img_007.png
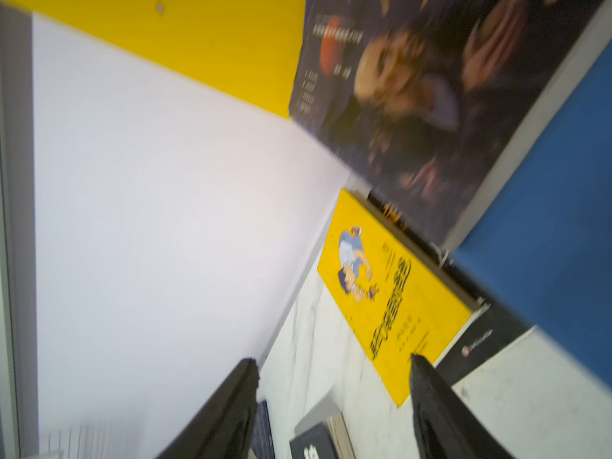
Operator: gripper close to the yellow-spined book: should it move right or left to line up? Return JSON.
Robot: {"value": "right"}
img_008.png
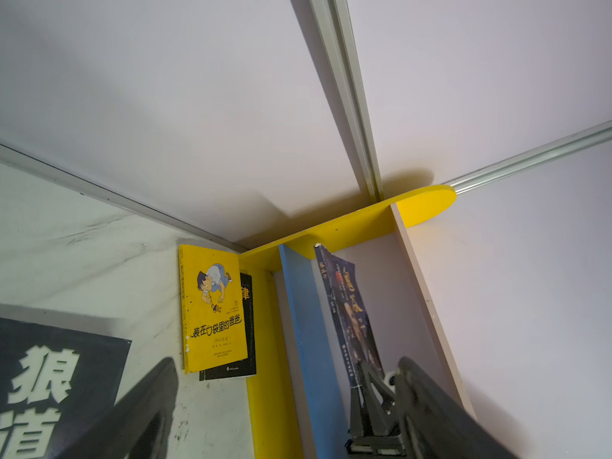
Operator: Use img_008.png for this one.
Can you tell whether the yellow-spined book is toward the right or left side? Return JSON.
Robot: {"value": "left"}
